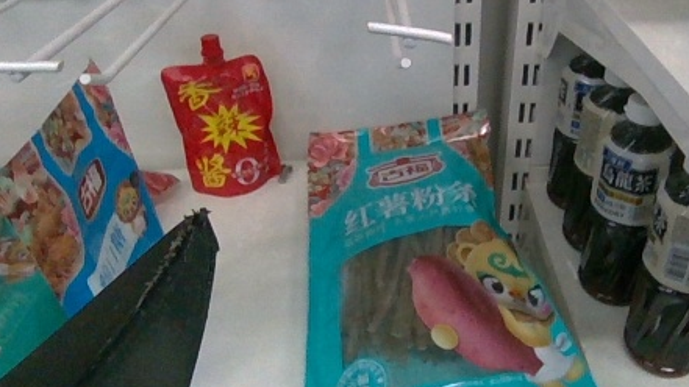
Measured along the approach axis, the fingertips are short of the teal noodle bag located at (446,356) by 8.3 in.
